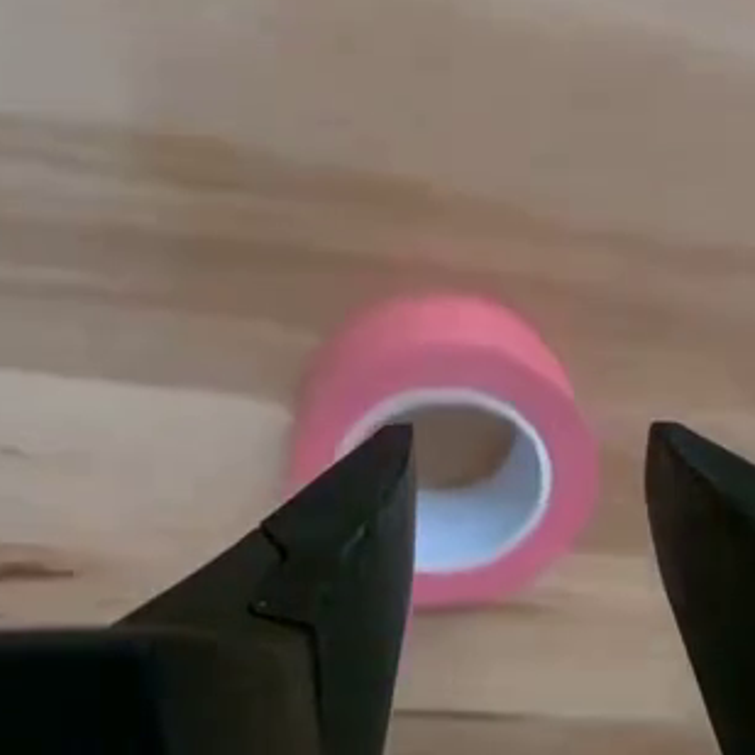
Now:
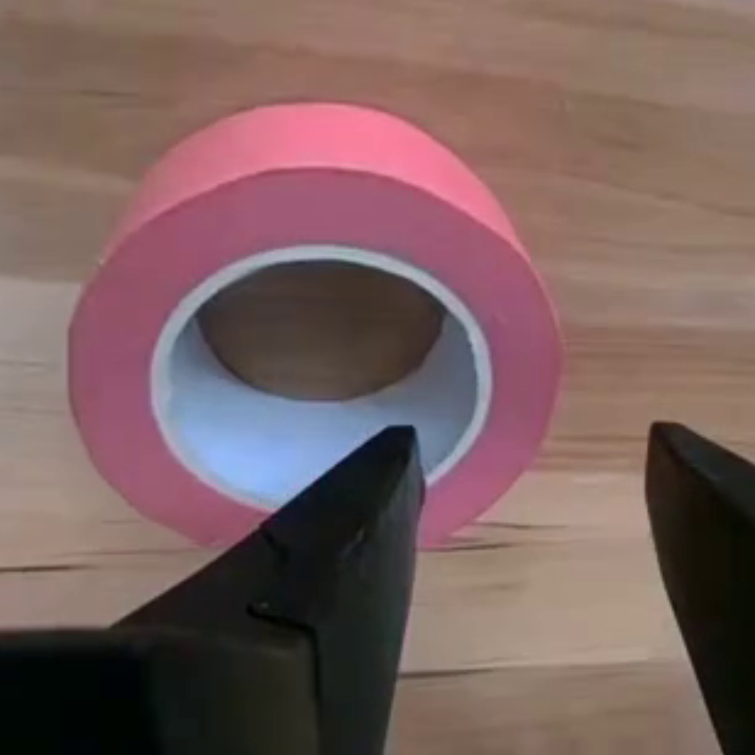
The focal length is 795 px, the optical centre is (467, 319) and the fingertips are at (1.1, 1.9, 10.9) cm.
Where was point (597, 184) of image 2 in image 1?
[629, 353]
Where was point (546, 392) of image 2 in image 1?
[587, 492]
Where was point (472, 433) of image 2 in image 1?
[533, 521]
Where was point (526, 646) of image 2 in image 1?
[559, 698]
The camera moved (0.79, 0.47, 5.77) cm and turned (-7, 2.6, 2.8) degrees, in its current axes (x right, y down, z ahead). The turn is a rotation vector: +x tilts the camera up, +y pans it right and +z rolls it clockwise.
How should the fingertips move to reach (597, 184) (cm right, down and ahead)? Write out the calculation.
Same point in image 1: (629, 353)
Lens distortion: small
With the camera's turn undone = (629, 353) rotated by (7, -2.6, -2.8) degrees = (591, 249)
Disparity in y = 249 - 184 = 65 px
Pixels from centre = 249 - 319 = -70 px
Depth = (focal length · move down - pixels from centre · move ahead) / disparity = (795 · 0.47 - (-70) · 5.77) / 65 = (373.65 - (-403.9)) / 65 = 777.55 / 65 = 12.0 cm
Right of the camera = (x - centre x) · depth / focal length = (597 - 467) · 12.0 / 795 = 2.0 cm
Down from the camera = (y - centre y) · depth / focal length = (184 - 319) · 12.0 / 795 = -2.0 cm
From the fingertips = (right, down, depth) - fingertips = (2.0, -2.0, 12.0) - (1.1, 1.9, 10.9) = (0.9, -3.9, 1.1) cm
Would closing now pinch that exact spot? no
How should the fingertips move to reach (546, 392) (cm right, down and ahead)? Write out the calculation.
Same point in image 1: (587, 492)
Lens distortion: small
With the camera's turn undone = (587, 492) rotated by (7, -2.6, -2.8) degrees = (554, 387)
Disparity in x = 554 - 546 = 8 px, too small to triangulate
Depth by eye ≈ 11.1 cm
Right of the camera = (x - centre x) · depth / focal length = (546 - 467) · 11.1 / 795 = 1.1 cm
Down from the camera = (y - centre y) · depth / focal length = (392 - 319) · 11.1 / 795 = 1.0 cm
From the fingertips = (right, down, depth) - fingertips = (1.1, 1.0, 11.1) - (1.1, 1.9, 10.9) = (0.0, -0.9, 0.2) cm
Would closing now pinch that exact spot? yes
